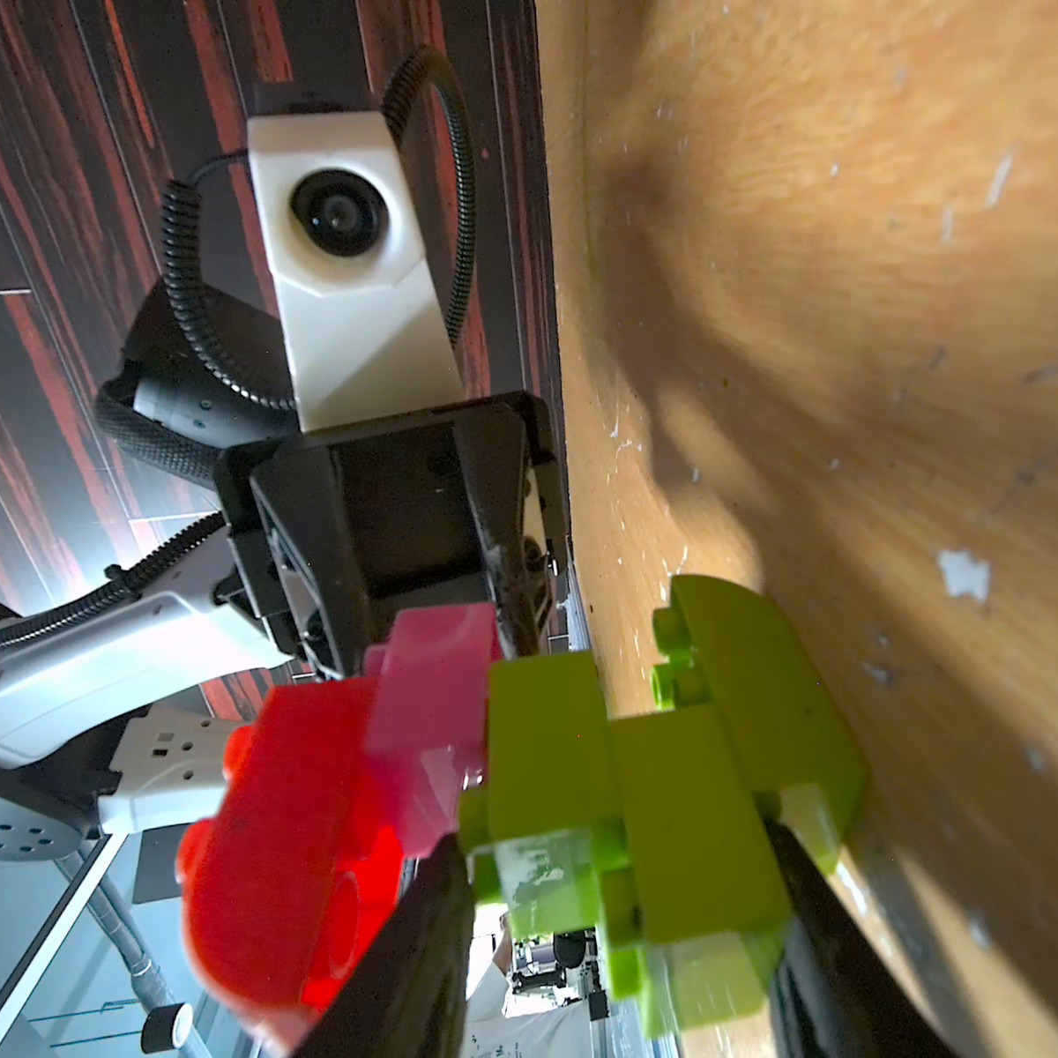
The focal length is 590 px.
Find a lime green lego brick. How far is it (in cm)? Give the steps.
Position in the image: (704, 868)
Edges: (627, 835), (756, 813)
Span in pixels = sqrt((756 - 627)^2 + (835 - 813)^2) = 131 px
Physical span ≈ 1.8 cm
Distance from the camera = focal length * physical span / span in pixels = 590 * 1.8 / 131 = 8.1 cm
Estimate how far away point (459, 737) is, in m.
0.095
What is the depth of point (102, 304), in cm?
62.0
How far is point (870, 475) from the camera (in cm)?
7.8
